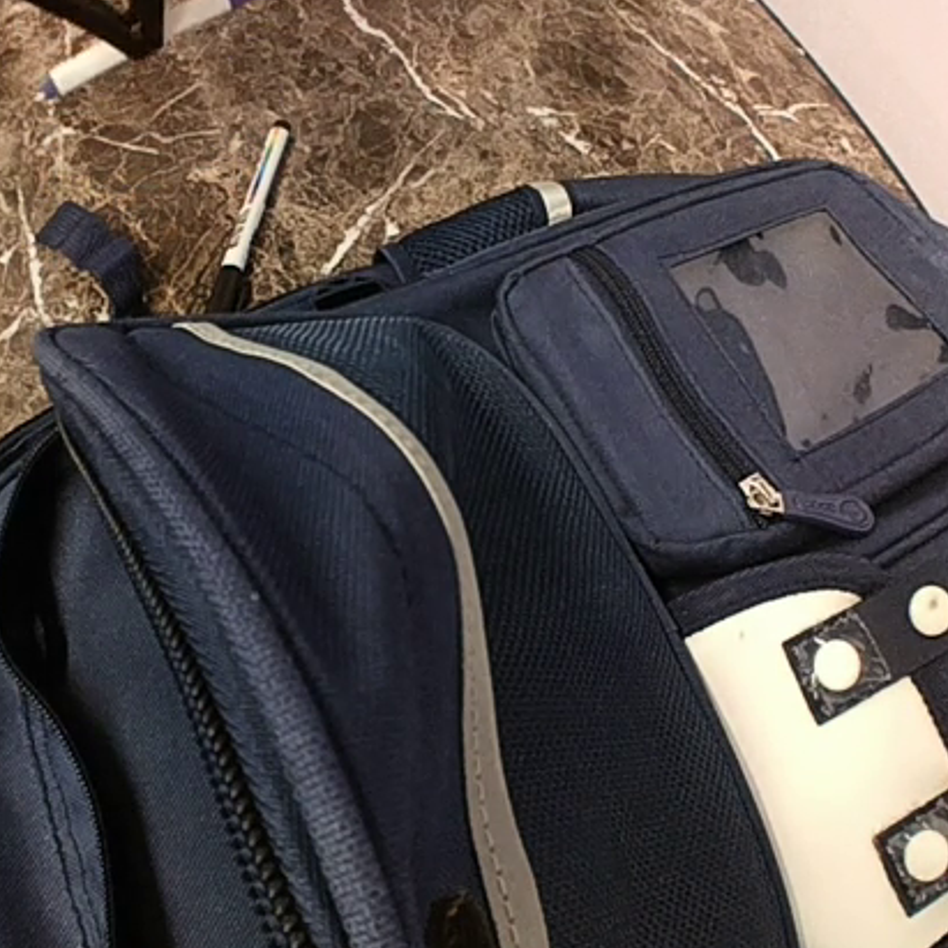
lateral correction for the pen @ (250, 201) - left: 7.6cm
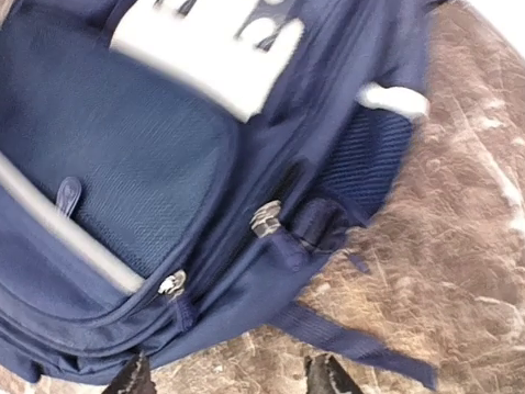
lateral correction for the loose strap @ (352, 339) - right: 8.8cm
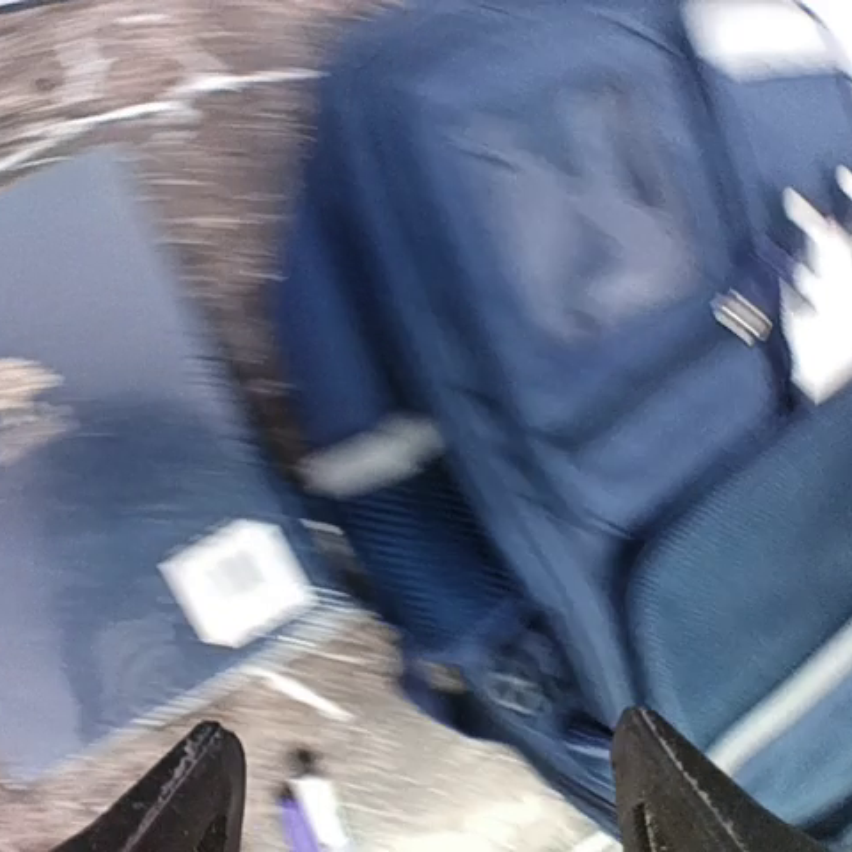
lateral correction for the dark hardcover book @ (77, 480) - left: 12.1cm
